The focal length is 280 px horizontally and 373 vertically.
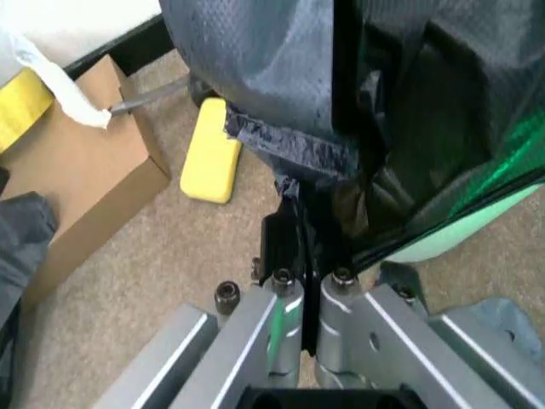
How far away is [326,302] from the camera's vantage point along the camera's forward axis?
9.0 centimetres

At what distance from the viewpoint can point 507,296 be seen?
27.8 centimetres

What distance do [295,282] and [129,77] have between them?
505mm

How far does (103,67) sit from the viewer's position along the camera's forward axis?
1.373ft

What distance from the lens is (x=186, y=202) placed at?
15.04 inches

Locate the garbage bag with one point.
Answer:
[281, 77]

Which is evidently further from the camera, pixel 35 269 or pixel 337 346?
pixel 35 269

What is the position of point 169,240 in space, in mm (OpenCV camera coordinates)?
(-139, 36, 370)

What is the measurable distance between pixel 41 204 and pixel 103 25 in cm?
22.5

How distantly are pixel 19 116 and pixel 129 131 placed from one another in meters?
0.16

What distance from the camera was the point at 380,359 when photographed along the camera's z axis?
7.6 centimetres

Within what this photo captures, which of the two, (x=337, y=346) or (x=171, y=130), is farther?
(x=171, y=130)

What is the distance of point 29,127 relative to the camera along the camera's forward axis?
0.40m

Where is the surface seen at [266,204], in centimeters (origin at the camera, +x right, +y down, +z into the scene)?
(-0.7, 0.0, 35.8)

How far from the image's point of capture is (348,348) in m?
0.09

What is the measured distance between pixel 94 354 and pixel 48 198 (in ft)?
0.54

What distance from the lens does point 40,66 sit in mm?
361

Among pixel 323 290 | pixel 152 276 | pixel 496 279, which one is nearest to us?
pixel 323 290
